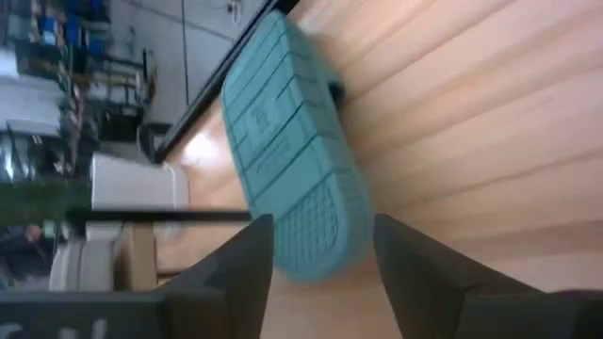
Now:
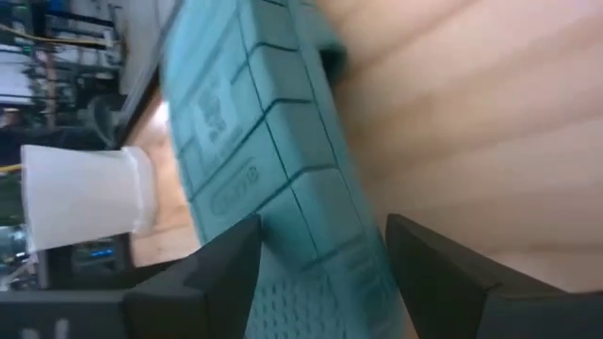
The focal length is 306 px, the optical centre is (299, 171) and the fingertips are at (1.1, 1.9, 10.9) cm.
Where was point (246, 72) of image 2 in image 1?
[286, 91]
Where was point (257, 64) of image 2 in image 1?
[293, 85]
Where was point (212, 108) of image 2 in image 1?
[261, 115]
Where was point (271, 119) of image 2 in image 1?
[300, 111]
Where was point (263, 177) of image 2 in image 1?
[291, 147]
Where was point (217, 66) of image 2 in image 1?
[266, 90]
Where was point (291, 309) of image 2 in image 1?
[306, 219]
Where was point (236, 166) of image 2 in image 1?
[275, 145]
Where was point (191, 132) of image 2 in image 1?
[245, 131]
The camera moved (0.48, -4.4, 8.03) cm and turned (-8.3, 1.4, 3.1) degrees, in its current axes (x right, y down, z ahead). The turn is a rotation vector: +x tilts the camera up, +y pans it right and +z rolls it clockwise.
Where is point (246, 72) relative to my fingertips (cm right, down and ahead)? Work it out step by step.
In image 1: (286, 91)
Lens distortion: small
Without the rotation = (286, 91) rotated by (8.3, -1.4, -3.1) degrees = (272, 42)
Parallax in y = 42 - 72 = -30 px
Pixels from centre = 42 - 171 = -129 px
Depth = (focal length × move down - pixels from centre × move ahead) / parallax = (306 × (-4.4) - (-129) × 8.03) / (-30) = (-1346.4 - (-1035.87)) / (-30) = -310.53 / (-30) = 10.4 cm
Right of the camera = (x - centre x) × depth / focal length = (246 - 299) × 10.4 / 306 = -1.8 cm
Down from the camera = (y - centre y) × depth / focal length = (72 - 171) × 10.4 / 306 = -3.4 cm
From the fingertips = (right, down, depth) - fingertips = (-1.8, -3.4, 10.4) - (1.1, 1.9, 10.9) = (-2.9, -5.3, -0.5) cm
If I closed now, would that point be between the fingertips? no
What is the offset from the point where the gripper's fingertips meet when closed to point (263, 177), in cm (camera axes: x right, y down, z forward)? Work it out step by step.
In image 1: (291, 147)
Lens distortion: small
Without the rotation = (291, 147) rotated by (8.3, -1.4, -3.1) degrees = (281, 102)
Parallax in y = 102 - 177 = -75 px
Pixels from centre = 102 - 171 = -69 px
Depth = (focal length × move down - pixels from centre × move ahead) / parallax = (306 × (-4.4) - (-69) × 8.03) / (-75) = (-1346.4 - (-554.07)) / (-75) = -792.33 / (-75) = 10.6 cm
Right of the camera = (x - centre x) × depth / focal length = (263 - 299) × 10.6 / 306 = -1.2 cm
Down from the camera = (y - centre y) × depth / focal length = (177 - 171) × 10.6 / 306 = 0.2 cm
From the fingertips = (right, down, depth) - fingertips = (-1.2, 0.2, 10.6) - (1.1, 1.9, 10.9) = (-2.3, -1.7, -0.3) cm
If I closed now, would that point be between the fingertips? maybe
